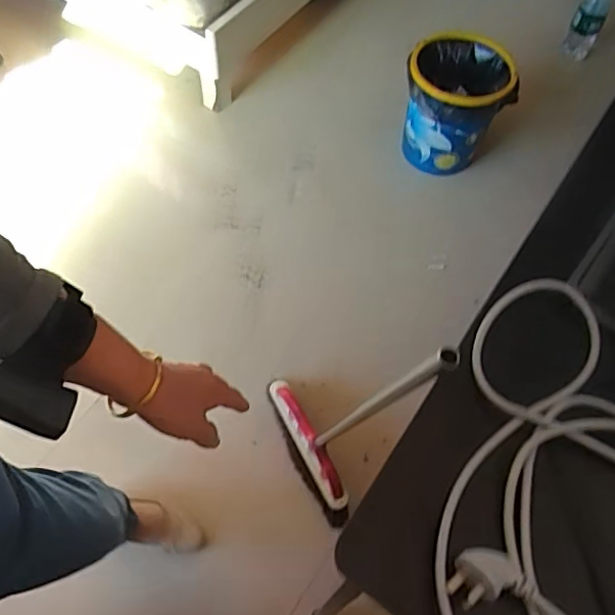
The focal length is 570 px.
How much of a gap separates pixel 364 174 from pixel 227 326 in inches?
22.87

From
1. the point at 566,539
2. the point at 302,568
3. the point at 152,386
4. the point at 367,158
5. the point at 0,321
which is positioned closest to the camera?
the point at 0,321

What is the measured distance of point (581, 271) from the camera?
57.5cm

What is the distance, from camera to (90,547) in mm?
714

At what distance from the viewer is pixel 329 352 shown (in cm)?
142.4

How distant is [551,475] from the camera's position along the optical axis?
526mm

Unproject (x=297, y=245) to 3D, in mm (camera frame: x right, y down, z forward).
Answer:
(-26, -160, 1478)

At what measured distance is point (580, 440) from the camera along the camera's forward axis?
0.48 meters

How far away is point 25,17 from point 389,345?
1852mm

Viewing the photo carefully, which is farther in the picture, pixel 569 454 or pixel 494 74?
pixel 494 74

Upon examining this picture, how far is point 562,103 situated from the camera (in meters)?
1.65

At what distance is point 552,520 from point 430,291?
0.96 m

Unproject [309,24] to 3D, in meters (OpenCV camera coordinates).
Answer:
(0.003, -0.861, 1.746)

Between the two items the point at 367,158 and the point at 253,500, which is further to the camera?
the point at 367,158

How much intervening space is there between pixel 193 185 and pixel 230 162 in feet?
0.42

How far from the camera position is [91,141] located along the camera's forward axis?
77.00 inches

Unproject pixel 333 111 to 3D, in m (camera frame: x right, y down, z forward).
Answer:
(0.076, -0.582, 1.710)

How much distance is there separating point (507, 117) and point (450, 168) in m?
0.35

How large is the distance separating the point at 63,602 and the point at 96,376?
870 millimetres

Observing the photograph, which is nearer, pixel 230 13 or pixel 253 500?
pixel 253 500

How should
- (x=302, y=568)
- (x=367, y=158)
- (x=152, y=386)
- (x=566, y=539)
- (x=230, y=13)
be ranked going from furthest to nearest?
(x=367, y=158) → (x=230, y=13) → (x=302, y=568) → (x=566, y=539) → (x=152, y=386)

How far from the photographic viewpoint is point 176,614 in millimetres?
1089

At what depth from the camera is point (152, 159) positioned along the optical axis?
191.4 cm
